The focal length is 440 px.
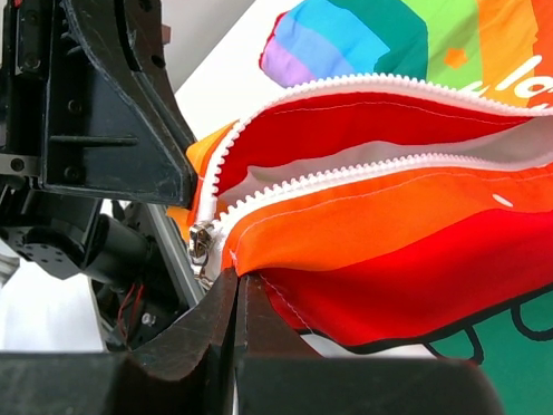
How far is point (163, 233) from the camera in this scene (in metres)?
0.458

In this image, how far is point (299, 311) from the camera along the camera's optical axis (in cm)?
15.6

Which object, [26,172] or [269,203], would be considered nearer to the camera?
[269,203]

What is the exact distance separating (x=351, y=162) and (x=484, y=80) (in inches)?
6.29

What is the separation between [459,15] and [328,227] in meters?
0.247

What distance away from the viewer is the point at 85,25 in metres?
0.187

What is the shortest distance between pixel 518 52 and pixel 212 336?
0.932ft

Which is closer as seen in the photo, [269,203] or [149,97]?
[269,203]

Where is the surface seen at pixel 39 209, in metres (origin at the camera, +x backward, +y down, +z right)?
(-0.350, 0.001, -0.195)

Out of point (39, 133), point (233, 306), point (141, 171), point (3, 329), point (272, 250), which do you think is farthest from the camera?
point (3, 329)

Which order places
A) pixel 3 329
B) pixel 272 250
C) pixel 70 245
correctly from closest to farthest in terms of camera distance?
1. pixel 272 250
2. pixel 70 245
3. pixel 3 329

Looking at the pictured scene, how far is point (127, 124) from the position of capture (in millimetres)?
181

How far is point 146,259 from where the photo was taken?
0.438 metres

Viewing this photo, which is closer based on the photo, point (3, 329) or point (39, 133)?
point (39, 133)

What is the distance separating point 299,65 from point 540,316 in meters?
0.323

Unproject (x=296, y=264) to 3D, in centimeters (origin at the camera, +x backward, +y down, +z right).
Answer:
(-14.2, 1.9, 0.6)

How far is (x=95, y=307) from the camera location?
47.8 centimetres

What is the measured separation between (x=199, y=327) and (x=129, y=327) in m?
0.354

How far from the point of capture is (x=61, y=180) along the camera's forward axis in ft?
0.641

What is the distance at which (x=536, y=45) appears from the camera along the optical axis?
276 millimetres

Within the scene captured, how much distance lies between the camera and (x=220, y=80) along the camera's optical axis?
0.561m

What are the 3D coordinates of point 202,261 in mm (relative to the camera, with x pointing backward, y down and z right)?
(-152, 19, -26)
